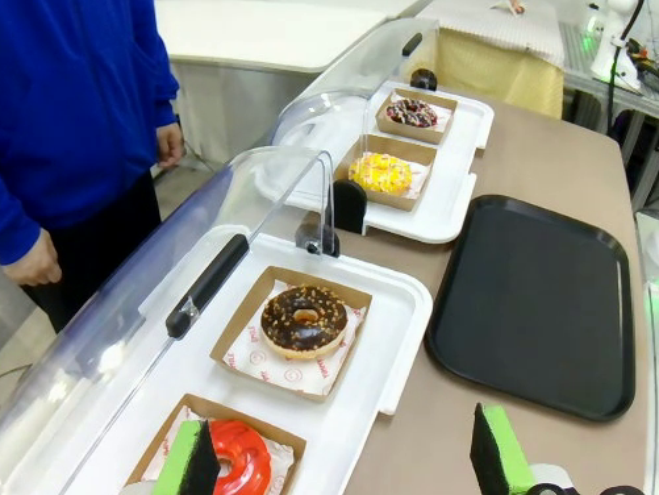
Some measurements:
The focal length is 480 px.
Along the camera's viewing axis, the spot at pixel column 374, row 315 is 54.1 cm out.
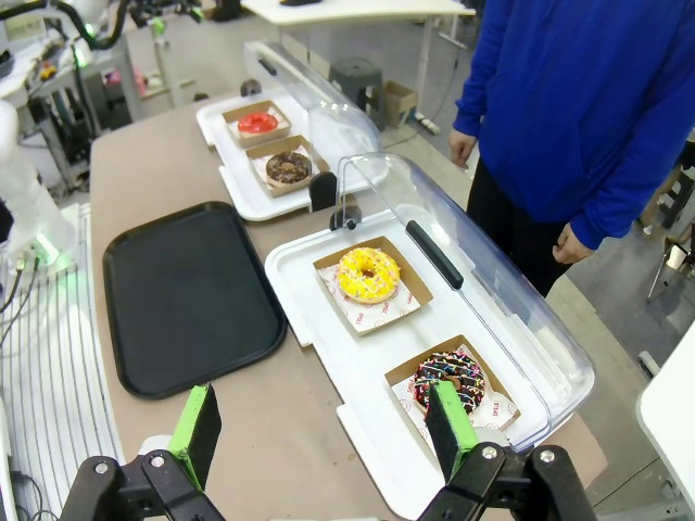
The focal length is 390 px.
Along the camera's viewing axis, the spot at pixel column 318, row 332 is 55.2 cm out.
